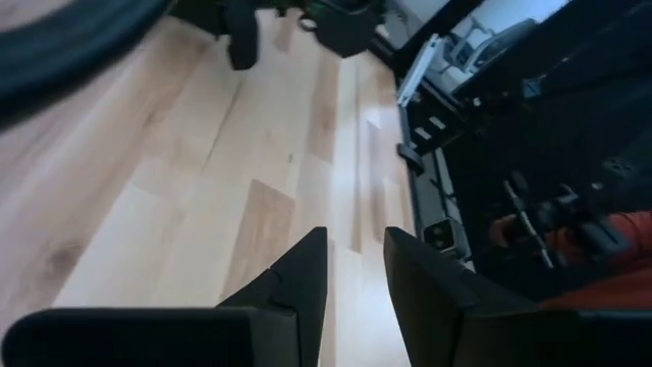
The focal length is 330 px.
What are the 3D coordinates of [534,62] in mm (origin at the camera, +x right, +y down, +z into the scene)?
(1578, -948, 2499)

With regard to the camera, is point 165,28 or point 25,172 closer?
point 25,172

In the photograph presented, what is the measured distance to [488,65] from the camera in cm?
291.5

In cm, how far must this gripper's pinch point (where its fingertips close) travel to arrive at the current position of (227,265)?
16.6

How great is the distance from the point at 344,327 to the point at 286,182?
145 mm

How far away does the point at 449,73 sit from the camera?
345.2 cm

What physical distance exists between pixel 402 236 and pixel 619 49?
2740mm

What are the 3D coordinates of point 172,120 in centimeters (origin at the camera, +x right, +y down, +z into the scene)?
(-13.2, -5.6, 28.0)

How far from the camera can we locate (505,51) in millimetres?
2822

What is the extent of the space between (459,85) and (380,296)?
11.364 ft

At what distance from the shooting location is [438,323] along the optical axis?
0.068m

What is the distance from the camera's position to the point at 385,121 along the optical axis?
1.804ft

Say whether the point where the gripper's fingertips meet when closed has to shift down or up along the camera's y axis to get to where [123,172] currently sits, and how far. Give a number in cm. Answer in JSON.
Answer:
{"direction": "up", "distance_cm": 2.9}

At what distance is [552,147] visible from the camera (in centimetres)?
211.7

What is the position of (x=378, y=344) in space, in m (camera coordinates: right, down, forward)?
(0.046, 0.145, 0.302)

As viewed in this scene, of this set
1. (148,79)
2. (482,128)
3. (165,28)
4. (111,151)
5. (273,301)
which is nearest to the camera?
(273,301)

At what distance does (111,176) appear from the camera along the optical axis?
225 mm

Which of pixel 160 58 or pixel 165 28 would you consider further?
pixel 165 28

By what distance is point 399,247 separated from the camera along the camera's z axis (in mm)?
89

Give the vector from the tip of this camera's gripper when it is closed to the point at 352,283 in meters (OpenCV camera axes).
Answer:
(0.014, 0.075, 0.209)

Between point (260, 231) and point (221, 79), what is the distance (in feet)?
0.571

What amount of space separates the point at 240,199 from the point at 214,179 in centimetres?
2.7

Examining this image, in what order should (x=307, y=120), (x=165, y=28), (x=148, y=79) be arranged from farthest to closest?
(x=307, y=120) > (x=165, y=28) > (x=148, y=79)

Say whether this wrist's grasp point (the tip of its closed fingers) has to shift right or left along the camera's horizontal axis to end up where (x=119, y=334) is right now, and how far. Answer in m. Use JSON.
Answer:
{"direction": "left", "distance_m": 0.033}

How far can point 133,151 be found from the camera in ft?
0.801

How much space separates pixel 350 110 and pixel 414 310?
43.8 centimetres

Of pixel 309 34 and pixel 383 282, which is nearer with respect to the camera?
pixel 383 282
